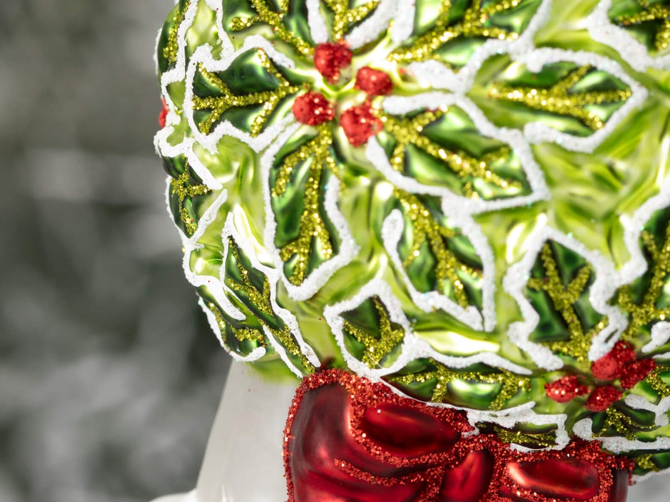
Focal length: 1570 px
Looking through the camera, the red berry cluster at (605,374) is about 5 in away.
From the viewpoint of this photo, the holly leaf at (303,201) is 5 in away.
